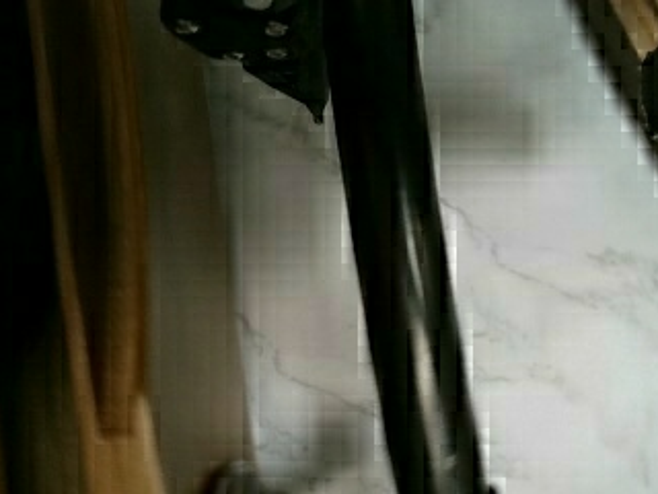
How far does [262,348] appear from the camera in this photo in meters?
0.22

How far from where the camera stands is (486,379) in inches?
8.62

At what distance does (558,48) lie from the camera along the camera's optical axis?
0.22 m

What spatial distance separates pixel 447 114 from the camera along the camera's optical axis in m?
0.22

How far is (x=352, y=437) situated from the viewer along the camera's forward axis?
8.62 inches

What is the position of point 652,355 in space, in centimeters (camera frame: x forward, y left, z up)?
(21.8, -11.3, -3.8)

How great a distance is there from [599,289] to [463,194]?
58 mm

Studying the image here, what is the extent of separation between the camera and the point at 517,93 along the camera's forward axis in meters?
0.22

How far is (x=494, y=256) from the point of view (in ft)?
0.73

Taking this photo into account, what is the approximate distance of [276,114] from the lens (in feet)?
0.74

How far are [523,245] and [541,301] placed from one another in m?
0.02

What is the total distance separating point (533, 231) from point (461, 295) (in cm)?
3.4

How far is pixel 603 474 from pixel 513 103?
0.436ft

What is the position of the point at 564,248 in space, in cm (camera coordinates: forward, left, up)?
(22.1, -8.3, 0.0)

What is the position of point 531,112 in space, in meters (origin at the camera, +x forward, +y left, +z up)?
(0.224, -0.072, 0.048)

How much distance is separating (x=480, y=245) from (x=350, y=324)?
5.3 cm

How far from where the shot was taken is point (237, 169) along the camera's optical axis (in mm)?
225

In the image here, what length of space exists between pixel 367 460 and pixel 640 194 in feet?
0.44
